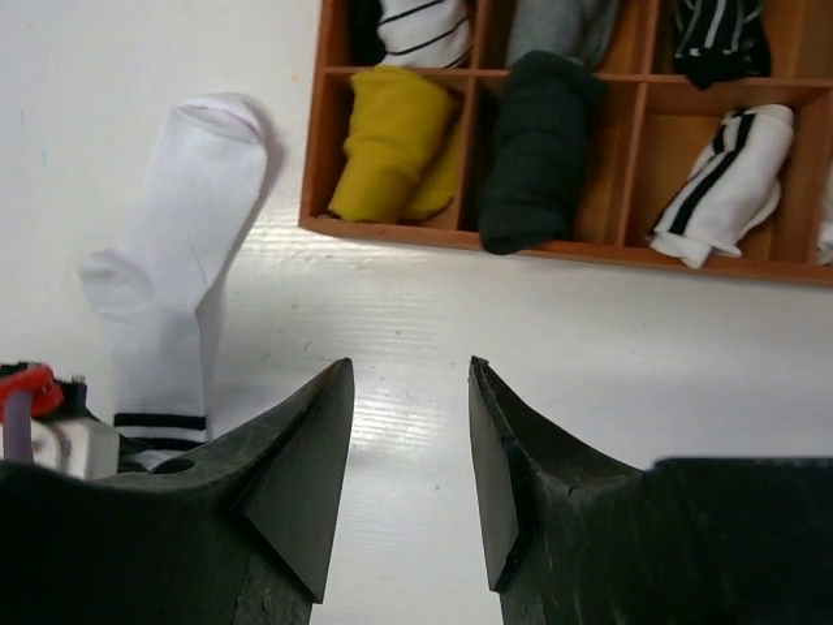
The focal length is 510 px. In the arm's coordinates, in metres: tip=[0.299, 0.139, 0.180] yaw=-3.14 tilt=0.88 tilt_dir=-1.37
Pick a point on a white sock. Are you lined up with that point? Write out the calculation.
White sock: at (149, 285)
Spot straight below the gripper: (486, 335)
Offset right in the image ≈ -0.240 m
Offset up in the image ≈ 0.031 m
Image right, in the arm's axes = (cos(yaw), sin(yaw)) = (cos(-3.14), sin(-3.14)) = (-1.000, -0.002)
Image up, in the arm's axes = (-sin(yaw), cos(yaw)) = (0.002, -1.000)
Move = offset right × image right + offset up × image up = -0.240 × (-1.000, -0.002) + 0.031 × (0.002, -1.000) = (0.240, -0.031) m
Target = tip + move = (0.299, 0.139) + (0.240, -0.031) = (0.539, 0.108) m
Length of the move = √(0.240² + (-0.031)²) = 0.242 m
Lined up (within 0.02 m)? 0.242 ≥ 0.02, so no
